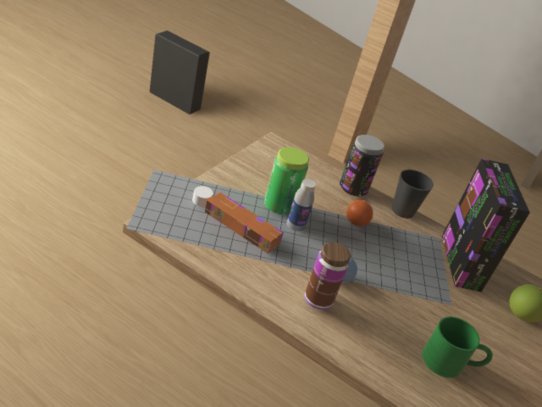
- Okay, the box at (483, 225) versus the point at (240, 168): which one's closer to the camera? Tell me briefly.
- Should be the box at (483, 225).
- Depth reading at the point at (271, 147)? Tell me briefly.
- Approximately 5.3 feet.
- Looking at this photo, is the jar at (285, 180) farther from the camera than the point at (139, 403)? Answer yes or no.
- no
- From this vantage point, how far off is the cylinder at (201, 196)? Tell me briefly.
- 4.4 feet from the camera.
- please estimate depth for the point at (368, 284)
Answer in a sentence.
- It's about 4.2 feet away.
